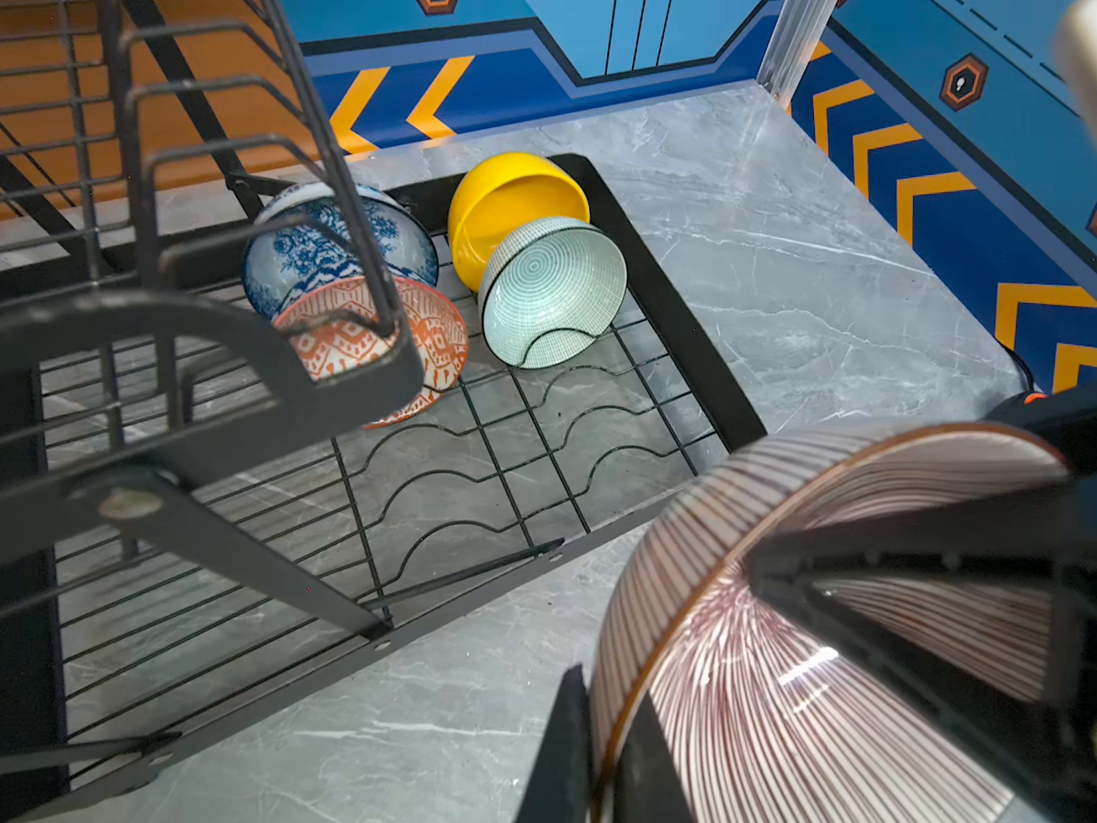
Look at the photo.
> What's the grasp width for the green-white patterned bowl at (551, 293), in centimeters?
10.9 cm.
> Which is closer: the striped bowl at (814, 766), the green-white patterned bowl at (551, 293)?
The striped bowl.
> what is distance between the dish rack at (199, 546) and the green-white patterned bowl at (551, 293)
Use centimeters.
29.9 cm.
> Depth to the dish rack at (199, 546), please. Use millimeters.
104 mm.
